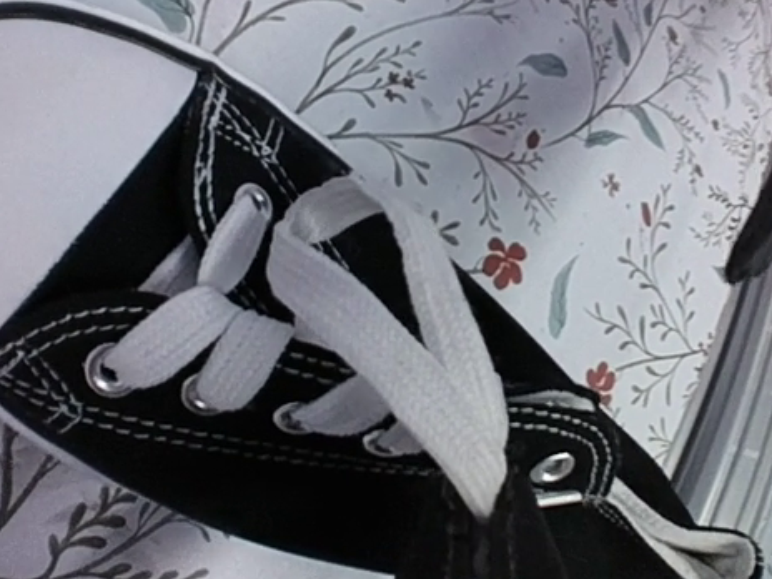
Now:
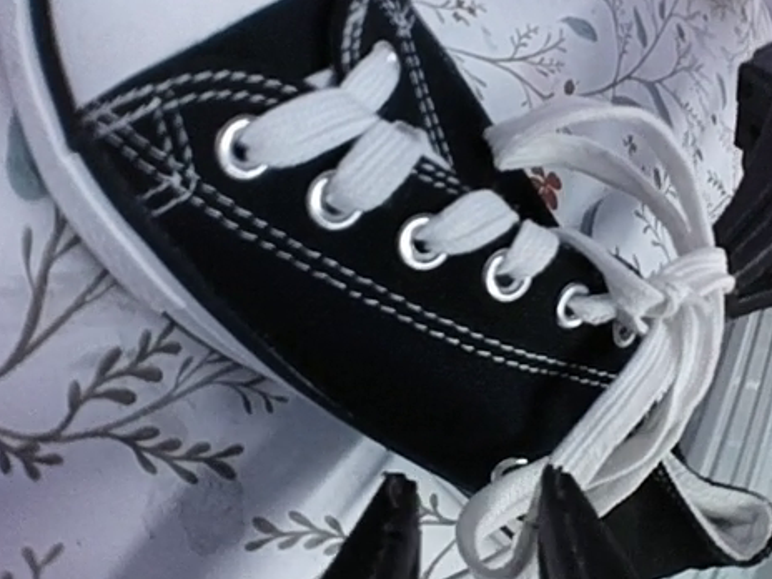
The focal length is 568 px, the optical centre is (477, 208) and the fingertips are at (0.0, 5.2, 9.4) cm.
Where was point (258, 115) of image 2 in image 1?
[115, 342]
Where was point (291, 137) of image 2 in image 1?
[151, 357]
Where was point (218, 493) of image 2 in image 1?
out of view
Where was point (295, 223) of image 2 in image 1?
[178, 415]
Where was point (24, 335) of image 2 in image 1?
[2, 502]
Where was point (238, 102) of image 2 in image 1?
[92, 335]
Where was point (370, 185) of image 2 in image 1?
[235, 385]
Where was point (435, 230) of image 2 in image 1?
[306, 413]
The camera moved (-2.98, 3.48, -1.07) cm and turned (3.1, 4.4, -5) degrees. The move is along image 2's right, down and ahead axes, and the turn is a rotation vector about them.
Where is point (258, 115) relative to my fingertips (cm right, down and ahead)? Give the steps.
Match in image 1: (115, 342)
Lens distortion: too large to triangulate
Estimated depth ~ 8.2 cm
Right of the camera ~ -3.4 cm
Down from the camera ~ -1.4 cm
From the fingertips = (right, down, depth) - fingertips = (-3.4, -1.4, 8.2) - (0.0, 5.2, 9.4) = (-3.4, -6.6, -1.2) cm
Is that point where the fingertips would close? no
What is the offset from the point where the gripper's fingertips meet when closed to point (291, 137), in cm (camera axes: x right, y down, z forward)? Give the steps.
Match in image 1: (151, 357)
Lens distortion: too large to triangulate
Estimated depth ~ 8.3 cm
Right of the camera = (x - centre x) * depth / focal length = (291 - 477) * 8.3 / 568 = -2.7 cm
Down from the camera = (y - centre y) * depth / focal length = (137 - 208) * 8.3 / 568 = -1.0 cm
From the fingertips = (right, down, depth) - fingertips = (-2.7, -1.0, 8.3) - (0.0, 5.2, 9.4) = (-2.7, -6.2, -1.1) cm
Is that point where the fingertips would close? no
